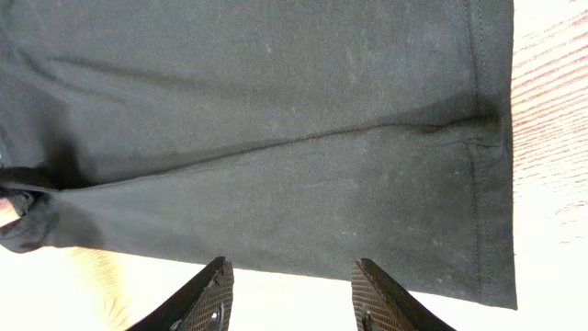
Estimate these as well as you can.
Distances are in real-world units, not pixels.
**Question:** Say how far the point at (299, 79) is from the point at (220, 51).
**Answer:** 2.7 in

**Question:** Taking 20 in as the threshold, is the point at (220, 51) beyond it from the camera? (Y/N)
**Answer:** N

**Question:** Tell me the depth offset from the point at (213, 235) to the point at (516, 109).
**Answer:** -5.3 in

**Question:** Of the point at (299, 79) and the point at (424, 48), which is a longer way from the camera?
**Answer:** the point at (299, 79)

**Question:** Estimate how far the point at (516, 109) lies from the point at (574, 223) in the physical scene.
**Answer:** 2.9 in

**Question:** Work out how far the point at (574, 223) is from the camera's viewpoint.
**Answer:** 6.5 in

